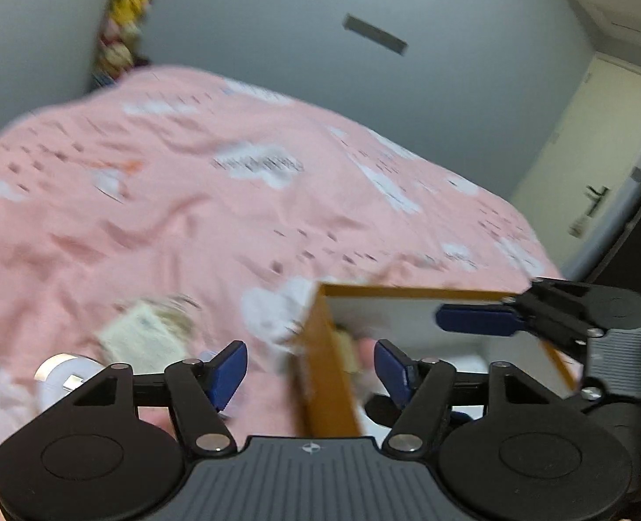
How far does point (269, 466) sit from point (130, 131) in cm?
63.8

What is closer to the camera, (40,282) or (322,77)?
(40,282)

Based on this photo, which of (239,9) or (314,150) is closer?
(314,150)

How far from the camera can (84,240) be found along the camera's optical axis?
0.285m

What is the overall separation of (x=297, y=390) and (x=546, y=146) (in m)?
2.937

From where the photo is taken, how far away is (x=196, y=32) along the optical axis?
1570 millimetres

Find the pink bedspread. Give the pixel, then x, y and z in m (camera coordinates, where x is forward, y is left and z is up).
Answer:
(177, 195), at (0.411, 0.193, 0.089)

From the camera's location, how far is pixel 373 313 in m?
0.345

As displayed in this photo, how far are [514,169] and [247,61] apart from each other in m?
2.213

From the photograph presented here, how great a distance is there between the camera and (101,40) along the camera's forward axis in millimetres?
1321

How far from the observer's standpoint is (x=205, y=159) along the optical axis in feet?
1.898

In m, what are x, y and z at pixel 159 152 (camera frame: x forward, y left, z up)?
(0.524, 0.291, 0.200)

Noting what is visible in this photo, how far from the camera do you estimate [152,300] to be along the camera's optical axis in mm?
290

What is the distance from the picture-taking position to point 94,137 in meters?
0.455

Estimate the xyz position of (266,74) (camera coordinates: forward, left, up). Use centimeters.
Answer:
(182.2, 33.0, 118.3)

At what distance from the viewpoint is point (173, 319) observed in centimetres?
27.9

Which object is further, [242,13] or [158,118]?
[242,13]

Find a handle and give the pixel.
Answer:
(594, 195)

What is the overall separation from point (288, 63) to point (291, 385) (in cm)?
202.1
